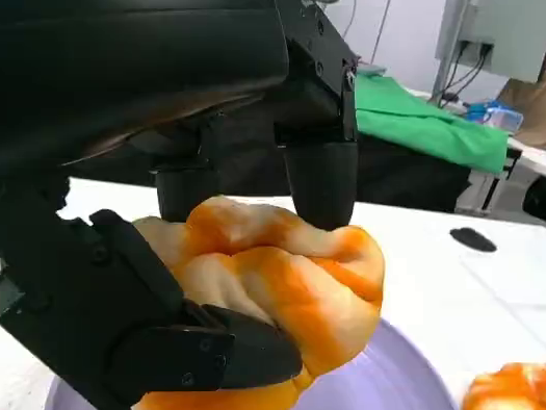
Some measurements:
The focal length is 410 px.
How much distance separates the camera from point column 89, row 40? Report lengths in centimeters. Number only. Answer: 6.0
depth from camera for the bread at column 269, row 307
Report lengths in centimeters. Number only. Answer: 11.1
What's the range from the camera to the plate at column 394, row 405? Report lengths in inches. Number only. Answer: 9.2
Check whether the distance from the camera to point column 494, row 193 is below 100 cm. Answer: yes
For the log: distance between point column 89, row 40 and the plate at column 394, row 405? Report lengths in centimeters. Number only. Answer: 24.4
